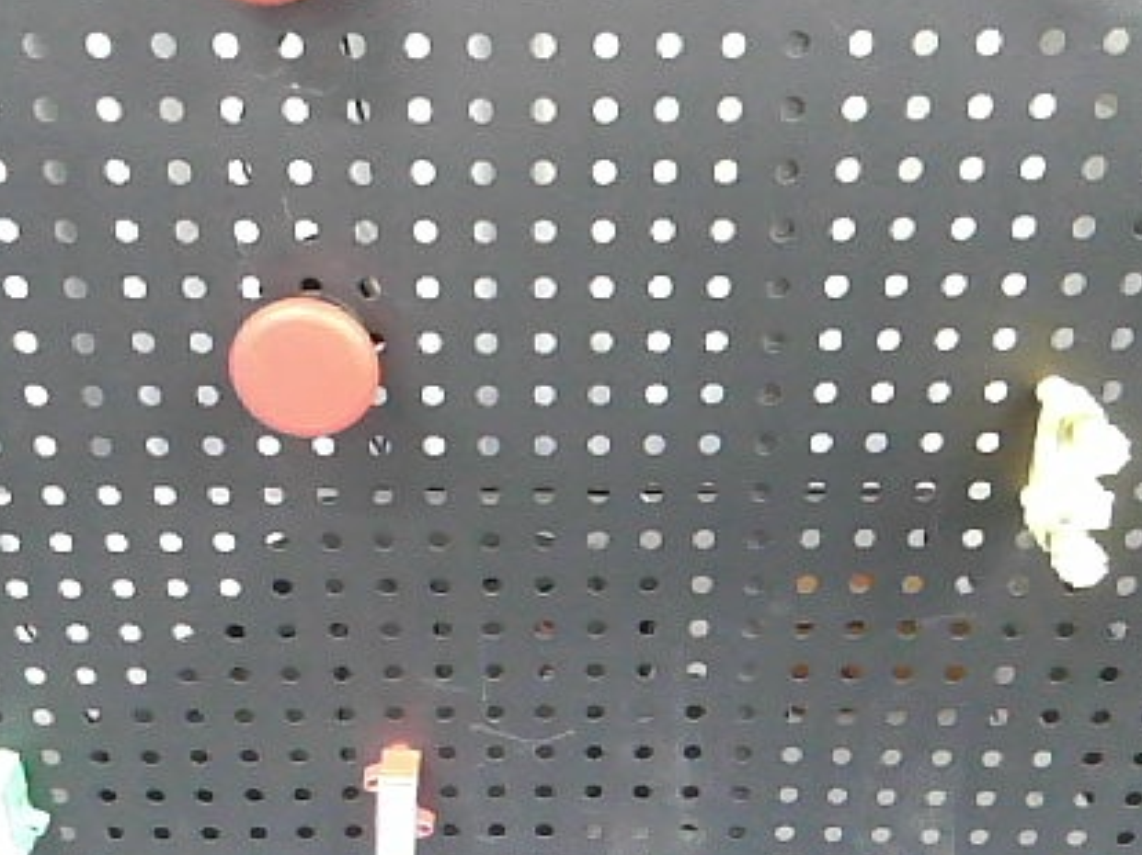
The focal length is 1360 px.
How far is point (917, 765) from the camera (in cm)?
43.7
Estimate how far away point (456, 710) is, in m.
0.43
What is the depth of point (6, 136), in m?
0.35
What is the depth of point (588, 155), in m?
0.35
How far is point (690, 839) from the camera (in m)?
0.45
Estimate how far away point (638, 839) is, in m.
0.45
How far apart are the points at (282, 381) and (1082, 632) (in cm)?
25.2
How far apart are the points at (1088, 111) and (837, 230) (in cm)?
6.9
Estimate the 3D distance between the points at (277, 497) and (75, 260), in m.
0.09
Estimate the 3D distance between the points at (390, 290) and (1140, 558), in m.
0.24
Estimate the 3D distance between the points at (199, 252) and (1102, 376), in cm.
25.2
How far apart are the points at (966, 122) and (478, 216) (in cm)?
12.8
